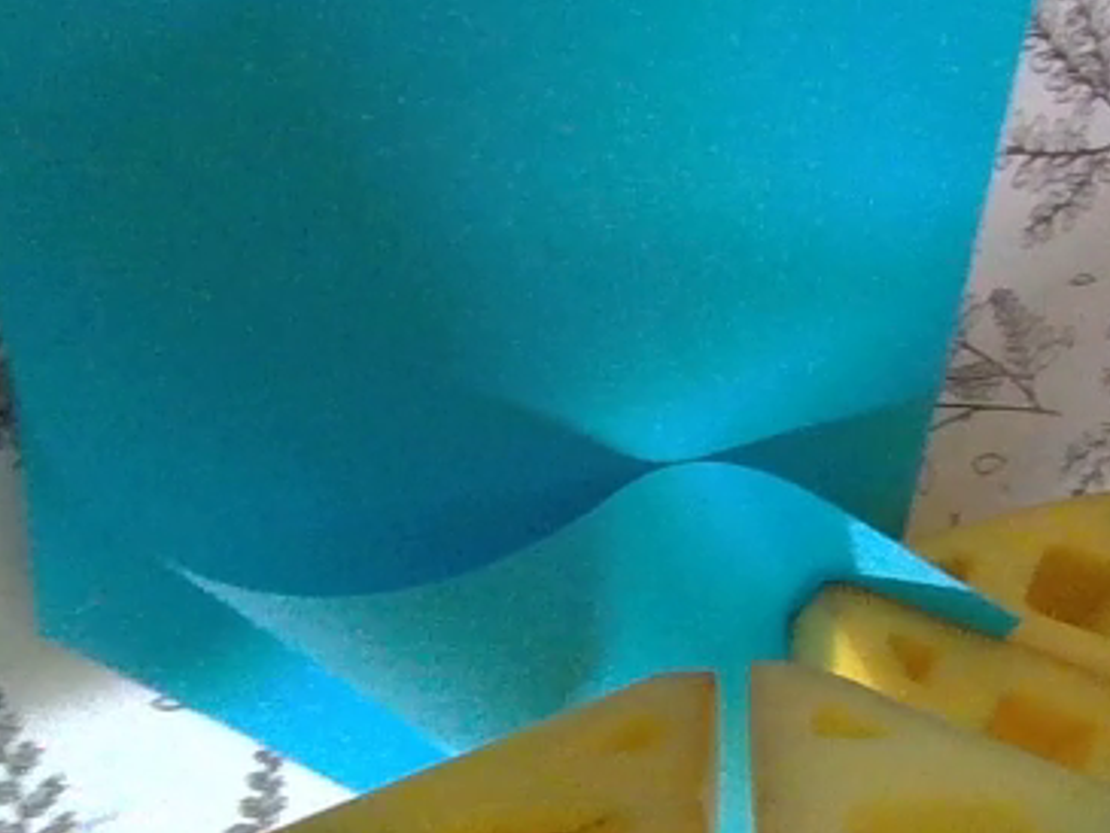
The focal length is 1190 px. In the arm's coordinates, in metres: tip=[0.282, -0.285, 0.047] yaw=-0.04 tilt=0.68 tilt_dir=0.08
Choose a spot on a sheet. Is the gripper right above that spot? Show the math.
Sheet: at (518, 16)
Going straight down, the gripper lands at: (547, 561)
Error right in the image: about 0.001 m
Error up in the image: about 0.052 m
Image right, in the arm's axes = (cos(yaw), sin(yaw)) = (cos(-0.04), sin(-0.04)) = (0.999, -0.040)
Image up, in the arm's axes = (-sin(yaw), cos(yaw)) = (0.040, 0.999)
Move = error right * image right + error up * image up = 0.001 * (0.999, -0.040) + 0.052 * (0.040, 0.999) = (0.003, 0.052) m
Target = tip + move = (0.282, -0.285) + (0.003, 0.052) = (0.285, -0.233) m
Distance to move = sqrt(0.003^2 + 0.052^2) = 0.052 m
Lined up (within 0.02 m)? 0.052 >= 0.02, so no
